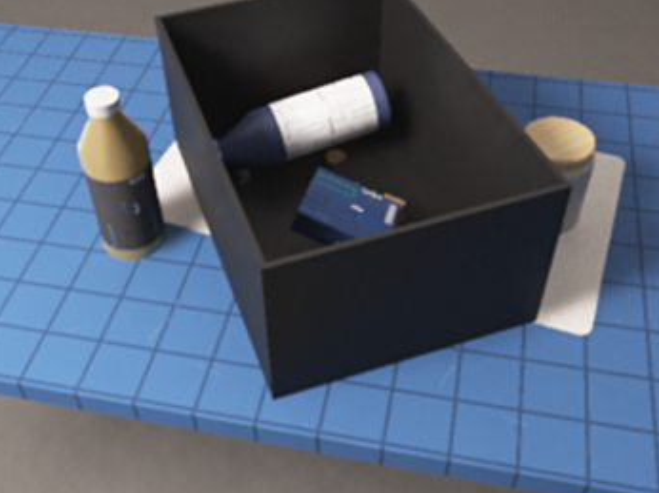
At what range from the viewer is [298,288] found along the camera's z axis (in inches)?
25.60

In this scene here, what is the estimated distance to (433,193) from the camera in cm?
92.5

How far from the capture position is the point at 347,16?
37.31 inches

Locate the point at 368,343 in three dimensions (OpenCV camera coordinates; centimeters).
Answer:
(3.3, 8.4, 73.4)

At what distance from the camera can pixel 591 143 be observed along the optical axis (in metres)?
0.826

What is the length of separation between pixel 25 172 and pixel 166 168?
163 mm

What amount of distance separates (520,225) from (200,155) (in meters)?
0.300

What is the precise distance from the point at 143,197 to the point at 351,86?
0.844 feet

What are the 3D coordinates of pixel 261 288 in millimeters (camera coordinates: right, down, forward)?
(-51, 32, 639)

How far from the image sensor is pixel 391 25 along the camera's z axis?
3.097 ft

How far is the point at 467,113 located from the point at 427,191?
0.431 ft

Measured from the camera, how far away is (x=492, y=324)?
78.2 cm

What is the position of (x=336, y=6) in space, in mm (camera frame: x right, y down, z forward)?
(7, -265, 934)

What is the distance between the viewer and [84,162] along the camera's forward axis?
778 mm

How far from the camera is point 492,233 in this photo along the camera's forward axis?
68.8 centimetres

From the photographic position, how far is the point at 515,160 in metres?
0.752
